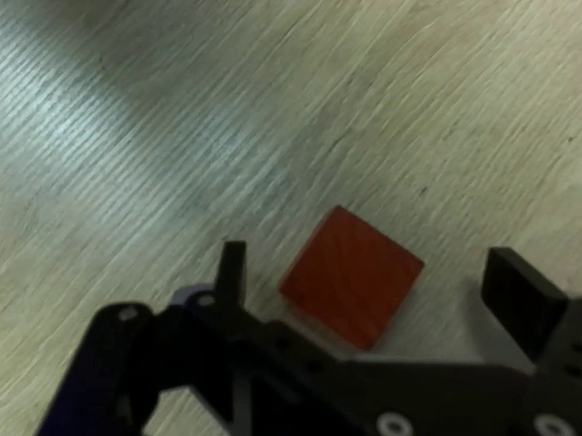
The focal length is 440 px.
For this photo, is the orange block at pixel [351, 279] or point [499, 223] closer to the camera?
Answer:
orange block at pixel [351, 279]
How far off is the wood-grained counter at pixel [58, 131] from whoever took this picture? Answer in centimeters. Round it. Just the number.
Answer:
20
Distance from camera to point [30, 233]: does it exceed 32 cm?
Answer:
Nope
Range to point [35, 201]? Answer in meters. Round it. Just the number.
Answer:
0.20
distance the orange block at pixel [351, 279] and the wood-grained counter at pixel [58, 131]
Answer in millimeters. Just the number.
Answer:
147
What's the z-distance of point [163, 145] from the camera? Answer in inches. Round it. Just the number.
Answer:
8
